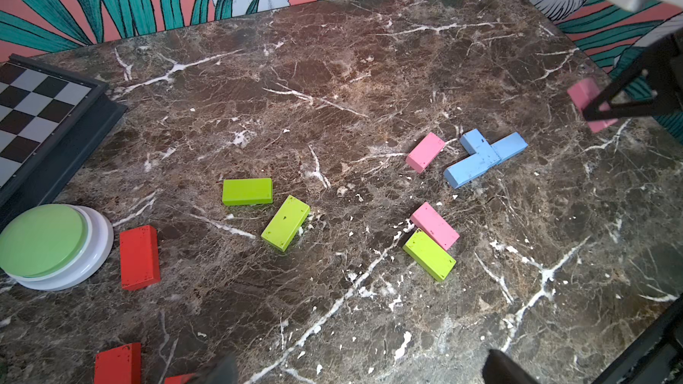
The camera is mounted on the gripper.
- In image pixel coordinates, with x growing rightward, does the red block at (x=118, y=369) have a larger x value than the paired lime green block at (x=422, y=248)?
= no
- When the wrist drifts right in the image from above the paired lime green block at (x=422, y=248), is it going away from or toward the red block at (x=118, y=369)?
= away from
